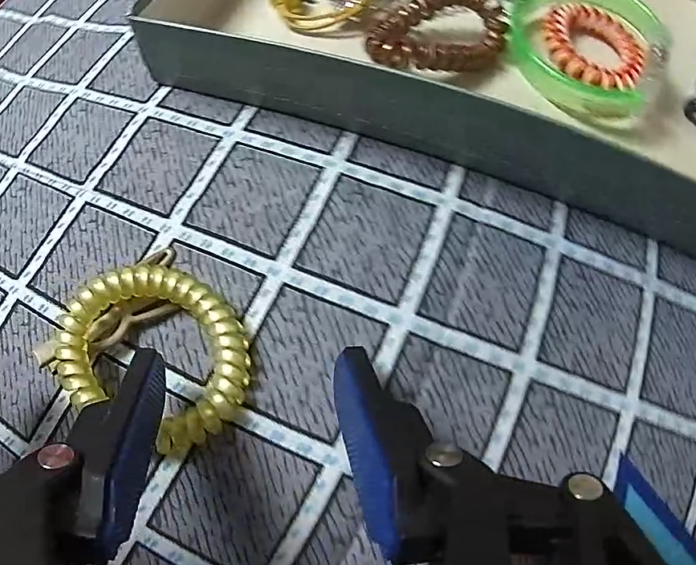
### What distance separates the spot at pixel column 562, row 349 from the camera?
roughly 13.9 cm

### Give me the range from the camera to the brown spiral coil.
roughly 18.8 cm

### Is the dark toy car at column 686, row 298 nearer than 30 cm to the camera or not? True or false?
I can't tell, because I don't see any dark toy car.

